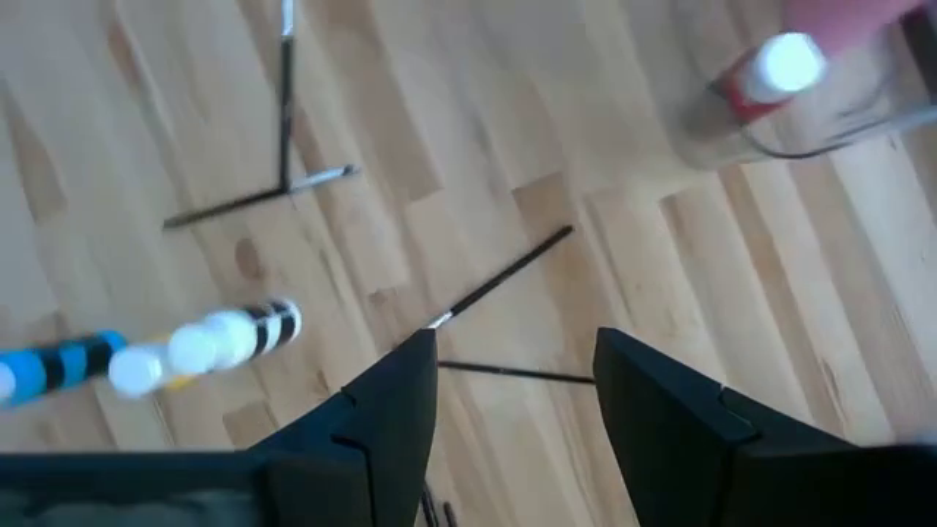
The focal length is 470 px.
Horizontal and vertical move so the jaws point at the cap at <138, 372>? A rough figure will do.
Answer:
I'd say 19 cm left and 9 cm down.
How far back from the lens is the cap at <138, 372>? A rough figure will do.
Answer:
It's 25 cm away.
